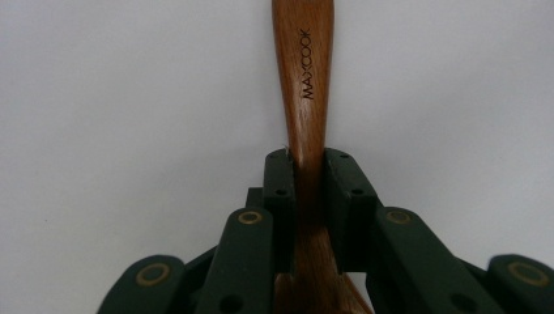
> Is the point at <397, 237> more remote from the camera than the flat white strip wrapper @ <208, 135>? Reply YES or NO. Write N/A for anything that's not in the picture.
N/A
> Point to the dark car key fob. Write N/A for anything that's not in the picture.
N/A
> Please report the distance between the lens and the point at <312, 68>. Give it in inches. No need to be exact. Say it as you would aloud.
three inches
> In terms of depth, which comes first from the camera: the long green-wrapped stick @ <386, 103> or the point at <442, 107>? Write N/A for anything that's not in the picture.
N/A
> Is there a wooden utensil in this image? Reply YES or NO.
YES
